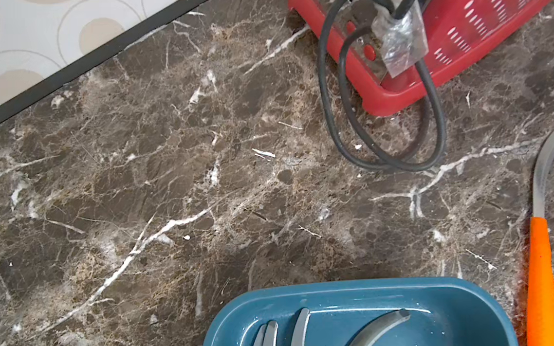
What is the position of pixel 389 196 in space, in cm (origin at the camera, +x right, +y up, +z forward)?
(11.9, -2.6, 35.1)

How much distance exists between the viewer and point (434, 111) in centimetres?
26.9

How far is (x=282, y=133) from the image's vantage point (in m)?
0.370

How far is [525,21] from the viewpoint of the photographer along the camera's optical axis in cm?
39.3

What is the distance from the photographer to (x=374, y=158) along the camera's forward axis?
1.192 ft

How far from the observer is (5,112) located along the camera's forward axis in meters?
0.385

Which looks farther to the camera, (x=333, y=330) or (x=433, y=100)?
(x=333, y=330)

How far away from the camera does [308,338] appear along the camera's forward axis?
303 mm

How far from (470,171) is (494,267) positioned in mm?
97

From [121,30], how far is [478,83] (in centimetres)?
43.0

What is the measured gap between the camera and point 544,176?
0.357 m

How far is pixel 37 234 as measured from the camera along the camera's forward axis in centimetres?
33.2

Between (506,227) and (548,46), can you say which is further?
(548,46)

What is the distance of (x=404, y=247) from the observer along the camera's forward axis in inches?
13.23

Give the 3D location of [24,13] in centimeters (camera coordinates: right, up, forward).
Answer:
(-26.0, 15.1, 34.9)

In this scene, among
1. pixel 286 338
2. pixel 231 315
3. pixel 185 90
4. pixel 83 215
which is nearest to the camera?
pixel 231 315

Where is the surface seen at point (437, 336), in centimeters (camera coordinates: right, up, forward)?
(15.6, -15.0, 30.6)

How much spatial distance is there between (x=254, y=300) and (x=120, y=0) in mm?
360

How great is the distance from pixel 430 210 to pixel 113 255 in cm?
33.5

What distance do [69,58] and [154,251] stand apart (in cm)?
25.4

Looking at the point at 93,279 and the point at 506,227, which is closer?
the point at 93,279

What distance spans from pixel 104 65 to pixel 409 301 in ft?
1.342

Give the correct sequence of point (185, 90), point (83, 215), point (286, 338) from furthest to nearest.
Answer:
point (185, 90), point (83, 215), point (286, 338)
